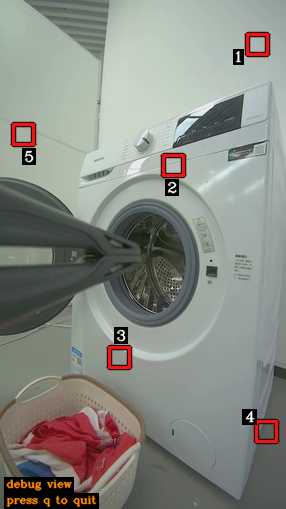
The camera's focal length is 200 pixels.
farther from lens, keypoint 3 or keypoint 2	keypoint 3
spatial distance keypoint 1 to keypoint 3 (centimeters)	134.2
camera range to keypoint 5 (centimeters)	113.4
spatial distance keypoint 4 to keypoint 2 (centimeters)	79.8
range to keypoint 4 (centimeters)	55.3
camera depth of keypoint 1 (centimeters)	79.3
